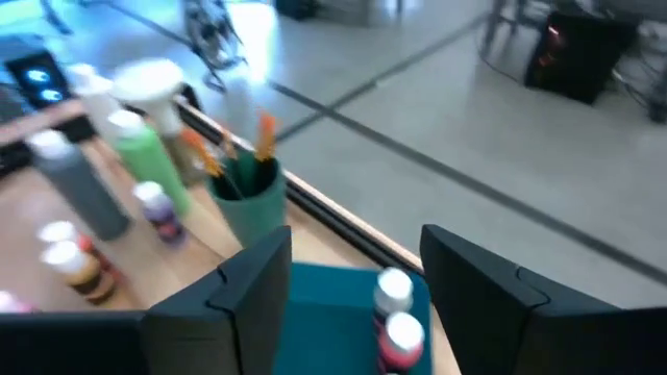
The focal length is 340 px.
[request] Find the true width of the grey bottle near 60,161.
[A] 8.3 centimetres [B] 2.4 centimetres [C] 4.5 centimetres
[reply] C
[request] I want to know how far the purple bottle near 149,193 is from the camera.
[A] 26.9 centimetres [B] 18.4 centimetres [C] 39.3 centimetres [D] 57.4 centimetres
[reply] C
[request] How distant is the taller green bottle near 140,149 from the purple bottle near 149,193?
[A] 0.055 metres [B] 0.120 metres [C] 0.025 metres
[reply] A
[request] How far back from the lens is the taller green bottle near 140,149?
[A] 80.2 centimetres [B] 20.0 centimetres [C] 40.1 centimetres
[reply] C
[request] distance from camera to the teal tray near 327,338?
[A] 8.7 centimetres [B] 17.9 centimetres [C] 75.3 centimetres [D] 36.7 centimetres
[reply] D
